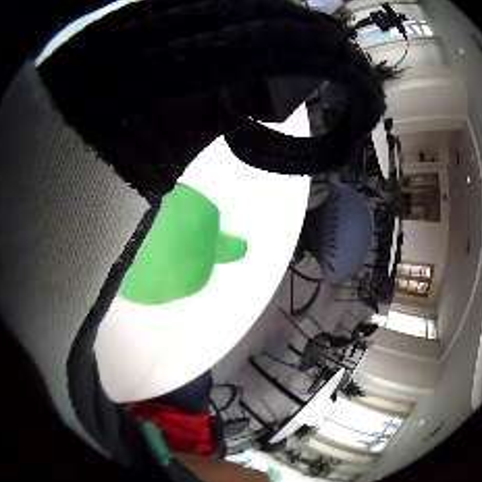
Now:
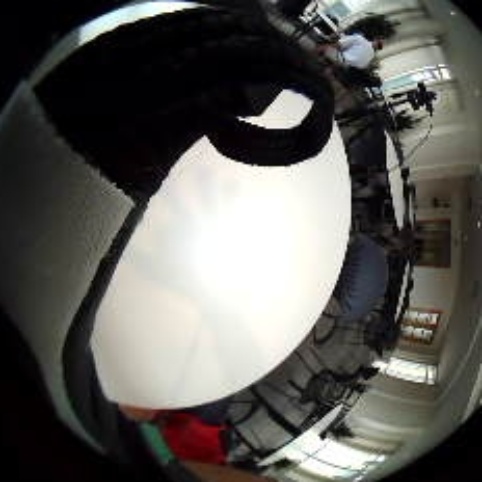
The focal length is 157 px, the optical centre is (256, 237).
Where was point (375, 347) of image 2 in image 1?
[370, 303]
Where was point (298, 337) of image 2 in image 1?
[246, 320]
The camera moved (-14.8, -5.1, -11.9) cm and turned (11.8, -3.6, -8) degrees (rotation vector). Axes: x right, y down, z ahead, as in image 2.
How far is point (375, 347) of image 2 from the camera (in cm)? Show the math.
In image 1: (370, 303)
Lens distortion: too large to triangulate
Depth by eye ≈ 185.6 cm
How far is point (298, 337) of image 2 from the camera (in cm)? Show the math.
In image 1: (246, 320)
Lens distortion: too large to triangulate
Depth by eye ≈ 38.7 cm
